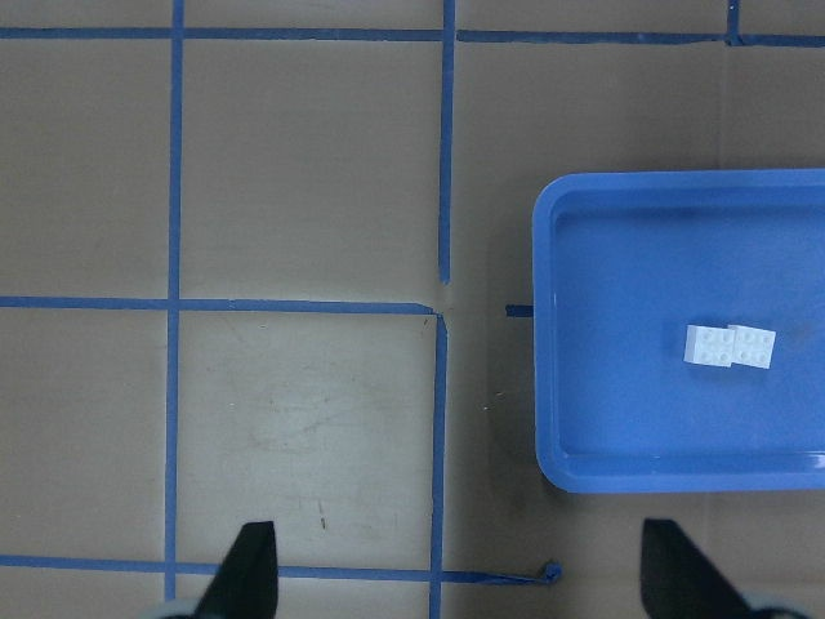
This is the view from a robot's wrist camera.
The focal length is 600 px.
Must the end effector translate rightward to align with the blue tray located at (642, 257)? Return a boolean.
true
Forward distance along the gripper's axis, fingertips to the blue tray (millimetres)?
378 mm
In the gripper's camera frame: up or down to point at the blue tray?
up
